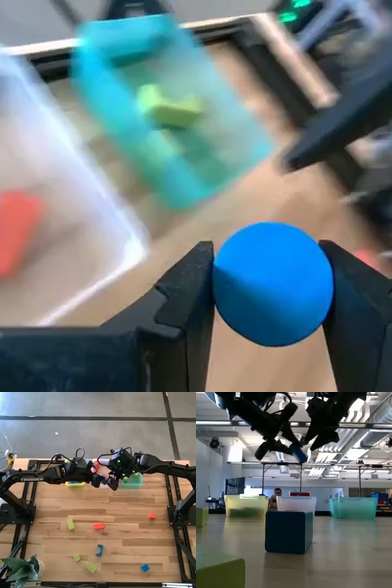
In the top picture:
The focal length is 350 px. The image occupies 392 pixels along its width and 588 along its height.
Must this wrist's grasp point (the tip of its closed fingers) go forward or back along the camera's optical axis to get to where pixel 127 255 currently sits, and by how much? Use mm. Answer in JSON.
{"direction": "forward", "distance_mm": 159}

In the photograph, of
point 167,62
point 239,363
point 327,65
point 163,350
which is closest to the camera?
point 163,350

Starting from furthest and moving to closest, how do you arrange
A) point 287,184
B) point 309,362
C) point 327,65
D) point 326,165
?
point 327,65, point 326,165, point 287,184, point 309,362

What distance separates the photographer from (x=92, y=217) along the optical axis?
29.5 centimetres

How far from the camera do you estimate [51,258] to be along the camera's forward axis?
27.6cm

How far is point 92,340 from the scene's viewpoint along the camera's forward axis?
3.6 cm

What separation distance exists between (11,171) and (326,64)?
2218 mm

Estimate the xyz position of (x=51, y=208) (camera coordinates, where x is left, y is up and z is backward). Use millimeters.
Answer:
(113, -10, -292)

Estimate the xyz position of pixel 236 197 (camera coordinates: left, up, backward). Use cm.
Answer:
(-4.6, -0.2, -40.2)

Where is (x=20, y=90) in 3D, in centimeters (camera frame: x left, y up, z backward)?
(12.7, 7.7, -27.1)

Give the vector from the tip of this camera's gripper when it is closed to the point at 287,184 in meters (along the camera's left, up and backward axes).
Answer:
(-0.101, 0.035, -0.353)

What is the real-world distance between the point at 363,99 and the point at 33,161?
0.266 m

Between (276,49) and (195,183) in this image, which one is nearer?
(195,183)

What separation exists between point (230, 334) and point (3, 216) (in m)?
0.209

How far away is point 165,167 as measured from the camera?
0.315 meters

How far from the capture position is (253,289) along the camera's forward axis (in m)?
0.083

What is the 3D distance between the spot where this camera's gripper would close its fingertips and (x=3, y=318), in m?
0.211

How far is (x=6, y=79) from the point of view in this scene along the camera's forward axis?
0.899ft

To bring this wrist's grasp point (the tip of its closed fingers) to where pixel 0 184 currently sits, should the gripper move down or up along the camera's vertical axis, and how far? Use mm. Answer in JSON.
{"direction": "up", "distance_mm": 29}

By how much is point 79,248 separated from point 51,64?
17.5cm

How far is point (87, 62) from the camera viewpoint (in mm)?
316

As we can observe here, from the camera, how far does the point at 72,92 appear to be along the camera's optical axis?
1.161ft

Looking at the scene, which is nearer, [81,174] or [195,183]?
[81,174]

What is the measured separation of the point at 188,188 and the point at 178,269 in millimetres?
223

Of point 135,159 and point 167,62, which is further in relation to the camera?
point 167,62

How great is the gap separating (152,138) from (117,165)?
0.056 m

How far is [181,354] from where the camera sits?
0.060m
